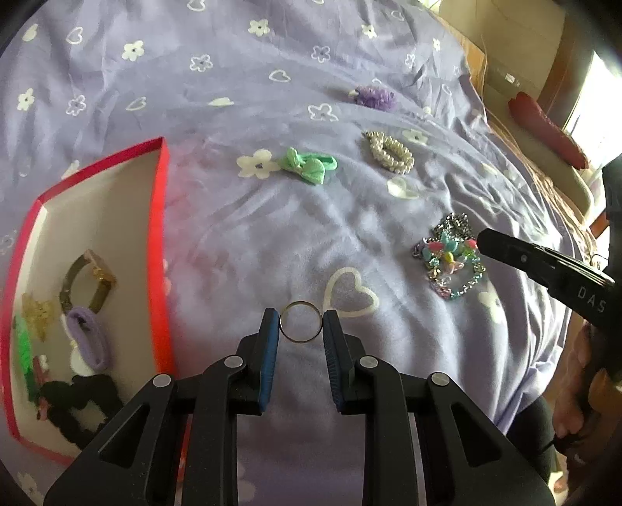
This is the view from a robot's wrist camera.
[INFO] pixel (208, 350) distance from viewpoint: 13.0 centimeters.
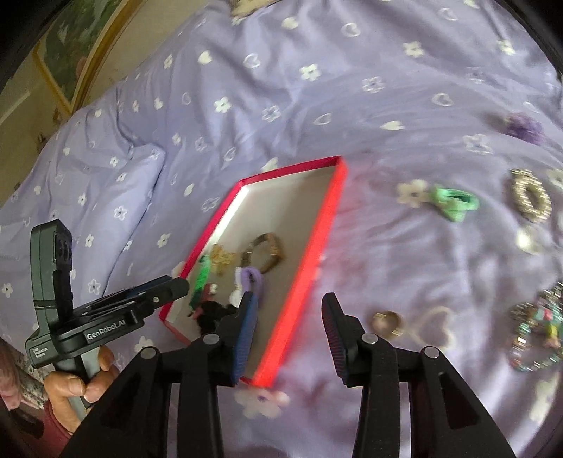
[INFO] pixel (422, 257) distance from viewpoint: 16.9 centimeters.
